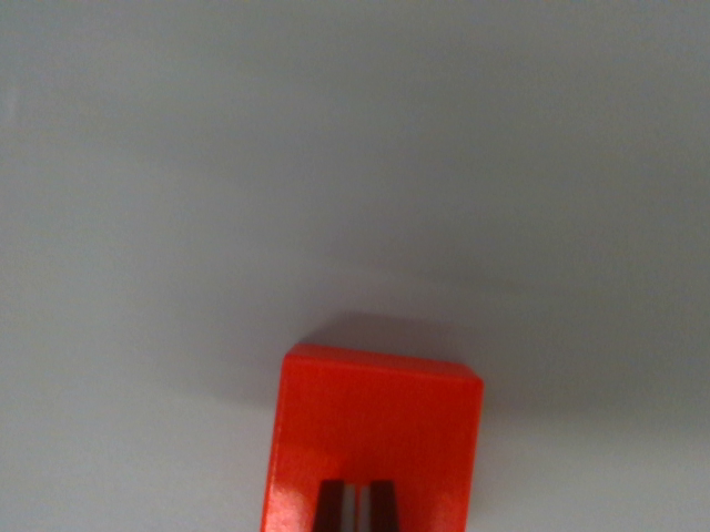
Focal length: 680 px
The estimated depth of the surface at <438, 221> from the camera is 0.166 m.
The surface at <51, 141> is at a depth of 0.166 m.
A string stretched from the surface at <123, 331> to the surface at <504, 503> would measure 0.103 m.
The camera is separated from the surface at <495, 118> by 0.165 m.
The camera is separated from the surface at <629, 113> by 0.165 m.
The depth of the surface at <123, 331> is 0.168 m.
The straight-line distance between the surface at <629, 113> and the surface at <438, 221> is 0.052 m.
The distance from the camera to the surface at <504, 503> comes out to 0.168 m.
